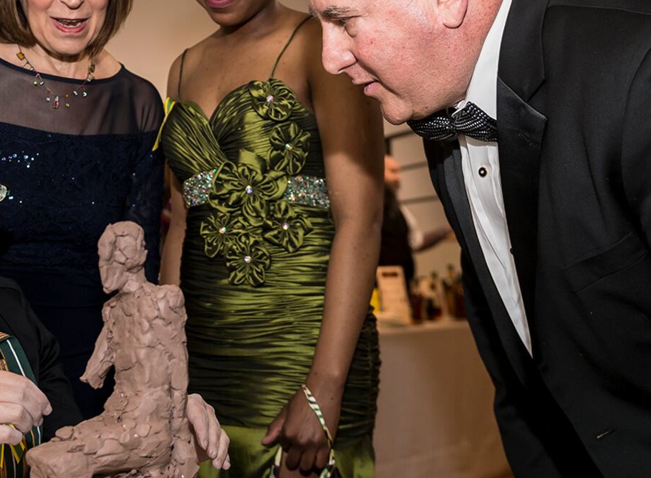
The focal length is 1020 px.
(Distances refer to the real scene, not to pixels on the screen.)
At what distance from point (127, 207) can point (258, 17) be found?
0.58 metres

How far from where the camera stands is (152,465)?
134 cm

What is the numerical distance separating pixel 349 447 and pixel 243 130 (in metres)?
0.76

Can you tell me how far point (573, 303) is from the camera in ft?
4.89

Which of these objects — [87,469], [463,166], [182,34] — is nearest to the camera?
[87,469]

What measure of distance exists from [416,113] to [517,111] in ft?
0.64

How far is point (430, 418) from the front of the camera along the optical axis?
530 centimetres

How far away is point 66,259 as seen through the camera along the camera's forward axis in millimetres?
2132

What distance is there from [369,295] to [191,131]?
58 centimetres

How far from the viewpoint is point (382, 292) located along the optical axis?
5.56 meters

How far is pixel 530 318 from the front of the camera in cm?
159

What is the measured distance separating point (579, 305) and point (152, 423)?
627mm

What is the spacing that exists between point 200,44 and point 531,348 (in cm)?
135

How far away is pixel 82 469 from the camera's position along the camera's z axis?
4.12 feet

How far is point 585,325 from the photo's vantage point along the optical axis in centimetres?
150

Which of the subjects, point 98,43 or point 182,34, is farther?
point 182,34

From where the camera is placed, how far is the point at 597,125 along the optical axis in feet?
4.61

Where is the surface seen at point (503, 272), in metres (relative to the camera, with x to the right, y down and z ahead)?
(0.29, 0.06, 1.72)

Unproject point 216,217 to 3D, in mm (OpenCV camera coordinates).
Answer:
(-254, -50, 2359)

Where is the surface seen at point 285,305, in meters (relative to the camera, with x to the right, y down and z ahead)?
(-0.09, 0.15, 2.33)

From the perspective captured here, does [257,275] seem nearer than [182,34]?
Yes

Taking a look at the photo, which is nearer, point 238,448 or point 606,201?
point 606,201

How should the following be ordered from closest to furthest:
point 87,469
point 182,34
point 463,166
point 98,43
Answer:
1. point 87,469
2. point 463,166
3. point 98,43
4. point 182,34
